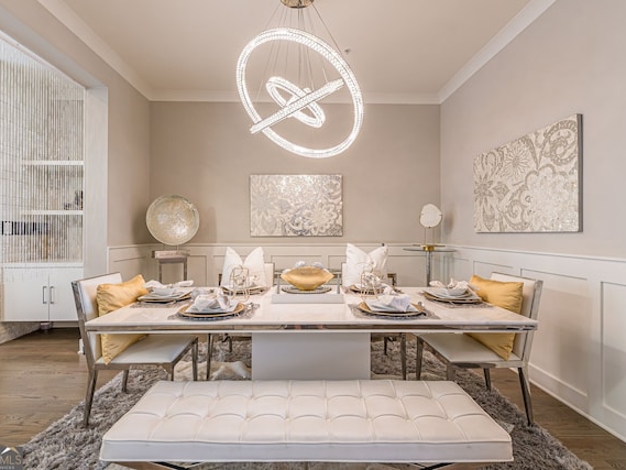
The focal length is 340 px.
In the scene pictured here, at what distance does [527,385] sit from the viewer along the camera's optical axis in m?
1.99

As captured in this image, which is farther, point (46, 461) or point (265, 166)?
point (265, 166)

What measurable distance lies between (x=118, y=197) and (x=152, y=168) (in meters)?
0.92

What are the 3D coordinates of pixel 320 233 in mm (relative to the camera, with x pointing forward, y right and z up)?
(4351, 93, 15)

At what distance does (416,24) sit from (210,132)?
265cm

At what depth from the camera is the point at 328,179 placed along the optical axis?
172 inches

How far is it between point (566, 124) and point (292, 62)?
2.48 m

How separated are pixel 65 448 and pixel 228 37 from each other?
3215 mm

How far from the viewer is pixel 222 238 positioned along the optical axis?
171 inches

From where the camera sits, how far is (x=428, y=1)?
2600mm

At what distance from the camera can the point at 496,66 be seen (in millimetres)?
3195

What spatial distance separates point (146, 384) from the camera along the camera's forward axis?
251 cm

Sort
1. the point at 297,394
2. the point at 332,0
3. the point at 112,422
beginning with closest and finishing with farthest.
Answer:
the point at 297,394, the point at 112,422, the point at 332,0

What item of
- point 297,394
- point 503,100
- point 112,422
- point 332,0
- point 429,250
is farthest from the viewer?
point 429,250

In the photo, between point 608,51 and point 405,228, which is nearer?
point 608,51

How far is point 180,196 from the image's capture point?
4.09m

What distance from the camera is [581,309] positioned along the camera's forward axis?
2241 mm

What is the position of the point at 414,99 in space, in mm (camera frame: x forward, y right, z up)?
(4420, 1291, 1733)

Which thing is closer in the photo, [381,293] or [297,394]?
[297,394]

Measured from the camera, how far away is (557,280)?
2.44 meters

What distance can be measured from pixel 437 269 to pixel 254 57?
3258 millimetres

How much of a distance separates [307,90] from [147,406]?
6.05 ft

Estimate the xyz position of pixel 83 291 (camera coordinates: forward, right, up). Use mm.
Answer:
(1896, -1295, -315)
